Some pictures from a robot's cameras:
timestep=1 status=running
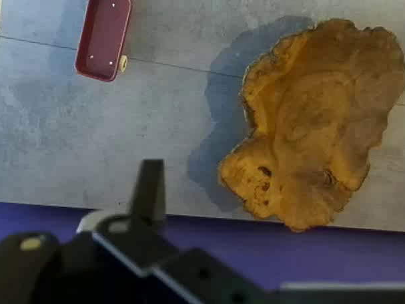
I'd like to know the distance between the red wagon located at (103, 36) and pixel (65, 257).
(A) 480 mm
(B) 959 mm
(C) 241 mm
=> A
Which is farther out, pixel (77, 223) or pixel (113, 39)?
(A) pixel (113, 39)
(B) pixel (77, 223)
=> B
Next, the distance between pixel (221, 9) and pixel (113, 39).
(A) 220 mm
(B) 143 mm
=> B
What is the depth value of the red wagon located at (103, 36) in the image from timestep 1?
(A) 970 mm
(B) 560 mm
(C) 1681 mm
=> B
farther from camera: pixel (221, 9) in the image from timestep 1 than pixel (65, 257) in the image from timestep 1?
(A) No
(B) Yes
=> B
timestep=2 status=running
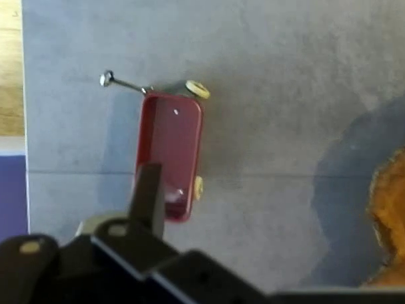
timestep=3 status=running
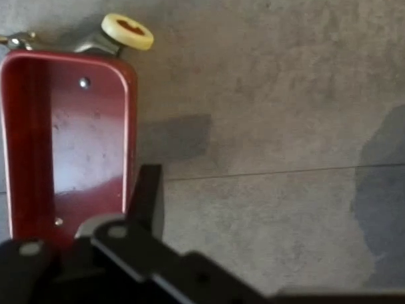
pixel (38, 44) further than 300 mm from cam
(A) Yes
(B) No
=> B
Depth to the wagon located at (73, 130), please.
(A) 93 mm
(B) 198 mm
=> B
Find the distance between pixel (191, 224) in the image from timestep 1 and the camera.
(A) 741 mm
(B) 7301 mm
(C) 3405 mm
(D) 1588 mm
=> A
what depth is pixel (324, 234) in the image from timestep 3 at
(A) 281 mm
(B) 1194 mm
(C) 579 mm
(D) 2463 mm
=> A
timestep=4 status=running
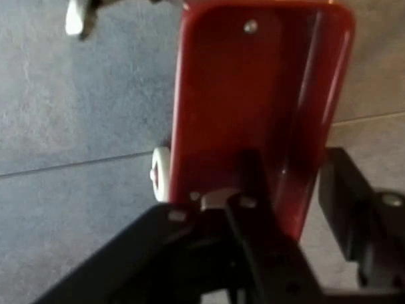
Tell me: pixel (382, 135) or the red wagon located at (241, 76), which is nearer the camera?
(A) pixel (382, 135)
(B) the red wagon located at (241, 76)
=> B
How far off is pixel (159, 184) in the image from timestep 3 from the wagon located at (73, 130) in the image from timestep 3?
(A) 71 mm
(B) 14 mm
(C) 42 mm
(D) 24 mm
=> A
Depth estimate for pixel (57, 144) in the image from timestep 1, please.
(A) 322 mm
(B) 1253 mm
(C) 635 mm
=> C
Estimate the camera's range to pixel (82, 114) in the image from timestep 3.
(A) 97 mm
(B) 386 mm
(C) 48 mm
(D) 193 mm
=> D
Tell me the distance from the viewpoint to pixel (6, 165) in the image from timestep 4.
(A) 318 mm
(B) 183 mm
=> B
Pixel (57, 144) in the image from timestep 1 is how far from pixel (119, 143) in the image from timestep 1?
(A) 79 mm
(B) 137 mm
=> A
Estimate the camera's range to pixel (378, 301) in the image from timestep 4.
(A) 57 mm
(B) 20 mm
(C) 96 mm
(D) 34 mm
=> C
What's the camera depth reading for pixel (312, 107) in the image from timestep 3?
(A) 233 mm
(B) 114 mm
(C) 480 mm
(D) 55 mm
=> A
